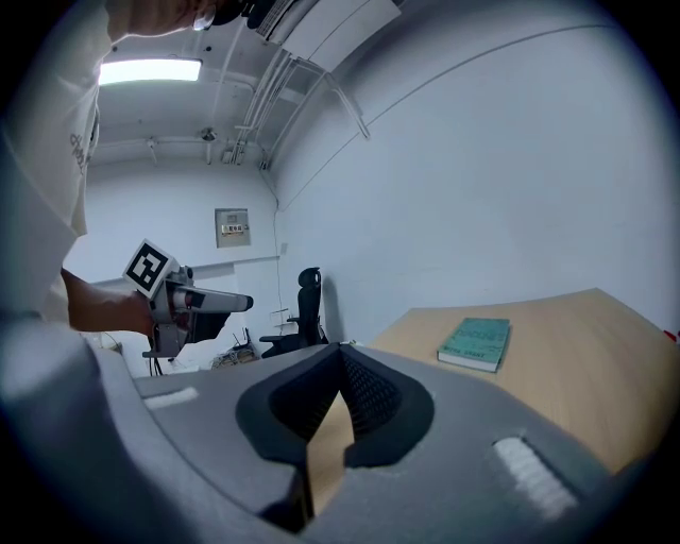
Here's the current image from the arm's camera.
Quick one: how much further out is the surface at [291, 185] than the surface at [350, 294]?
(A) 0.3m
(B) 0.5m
B
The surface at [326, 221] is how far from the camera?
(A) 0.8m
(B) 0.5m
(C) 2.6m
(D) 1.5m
D
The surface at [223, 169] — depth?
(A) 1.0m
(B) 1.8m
B
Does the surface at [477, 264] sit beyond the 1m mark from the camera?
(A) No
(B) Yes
A
